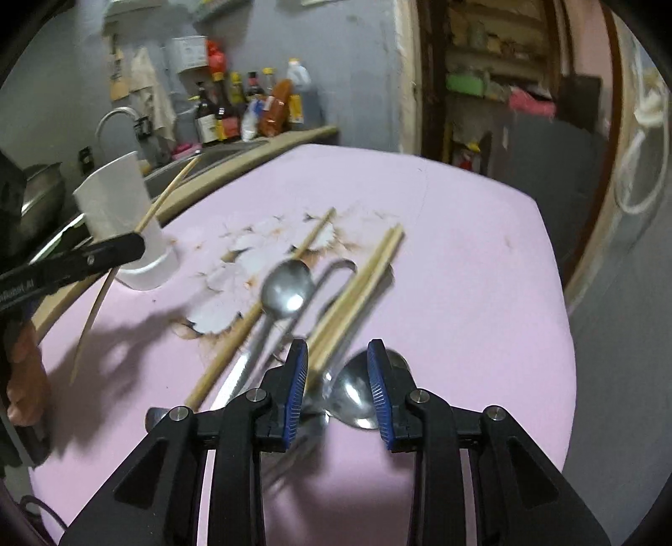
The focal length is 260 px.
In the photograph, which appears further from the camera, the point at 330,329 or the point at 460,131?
the point at 460,131

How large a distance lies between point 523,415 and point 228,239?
293mm

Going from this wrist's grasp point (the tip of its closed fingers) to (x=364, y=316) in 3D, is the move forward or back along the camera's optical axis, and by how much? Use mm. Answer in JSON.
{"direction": "forward", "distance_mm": 39}

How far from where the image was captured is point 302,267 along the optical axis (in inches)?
7.42

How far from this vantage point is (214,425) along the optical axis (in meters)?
0.064

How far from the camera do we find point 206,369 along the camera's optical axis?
0.145 m

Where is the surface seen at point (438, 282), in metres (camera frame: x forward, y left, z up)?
(0.183, -0.079, -0.002)

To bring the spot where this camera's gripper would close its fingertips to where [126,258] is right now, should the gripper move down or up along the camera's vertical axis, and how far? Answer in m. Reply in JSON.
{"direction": "up", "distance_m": 0.049}

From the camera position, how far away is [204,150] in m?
0.748

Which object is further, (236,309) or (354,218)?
(354,218)

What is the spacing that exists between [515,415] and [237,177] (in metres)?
0.561

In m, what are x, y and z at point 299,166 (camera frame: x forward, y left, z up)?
(0.400, 0.057, 0.190)

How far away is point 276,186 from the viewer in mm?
347

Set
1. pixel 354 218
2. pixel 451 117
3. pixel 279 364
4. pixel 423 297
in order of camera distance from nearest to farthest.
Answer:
1. pixel 279 364
2. pixel 423 297
3. pixel 354 218
4. pixel 451 117

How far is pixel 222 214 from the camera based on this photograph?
30.8 cm

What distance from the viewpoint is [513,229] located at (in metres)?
0.228

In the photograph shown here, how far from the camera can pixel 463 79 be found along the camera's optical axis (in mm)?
1149

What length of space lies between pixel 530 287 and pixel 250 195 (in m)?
0.349

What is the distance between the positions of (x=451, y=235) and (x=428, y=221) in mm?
31

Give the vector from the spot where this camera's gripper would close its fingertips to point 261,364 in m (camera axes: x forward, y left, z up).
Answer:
(0.019, 0.045, -0.015)

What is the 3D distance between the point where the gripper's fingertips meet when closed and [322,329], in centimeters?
3.2

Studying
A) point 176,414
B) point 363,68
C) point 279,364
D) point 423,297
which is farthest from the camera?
point 363,68

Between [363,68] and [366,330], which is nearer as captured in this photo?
[366,330]

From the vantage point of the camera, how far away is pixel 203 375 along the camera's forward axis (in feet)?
0.459

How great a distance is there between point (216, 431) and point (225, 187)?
40.3 cm

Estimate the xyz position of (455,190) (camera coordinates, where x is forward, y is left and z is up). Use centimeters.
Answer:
(29.8, -16.0, 11.8)

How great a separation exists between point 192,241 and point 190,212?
9.6cm
